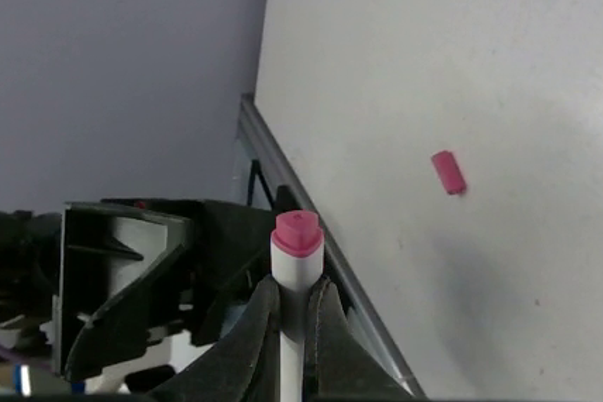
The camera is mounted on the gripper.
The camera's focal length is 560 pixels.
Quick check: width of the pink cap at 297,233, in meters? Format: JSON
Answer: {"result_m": 0.012}
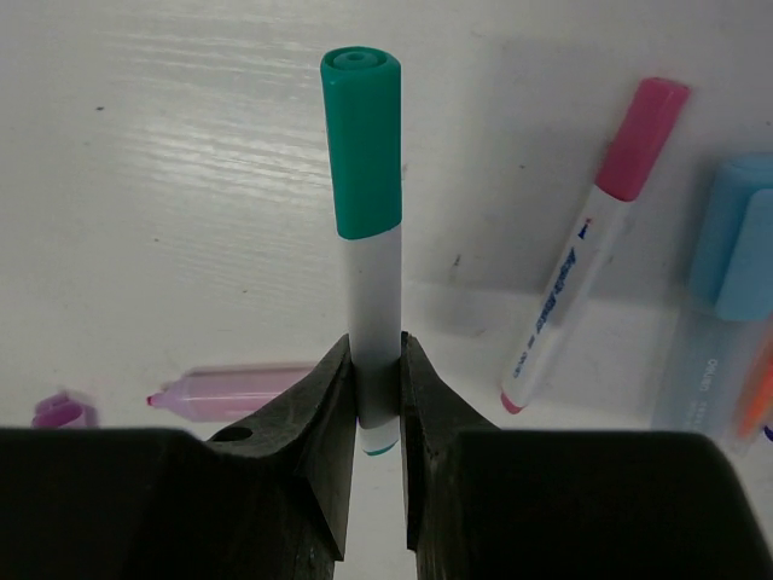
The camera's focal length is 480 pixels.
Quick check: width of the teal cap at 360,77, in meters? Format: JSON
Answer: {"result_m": 0.014}
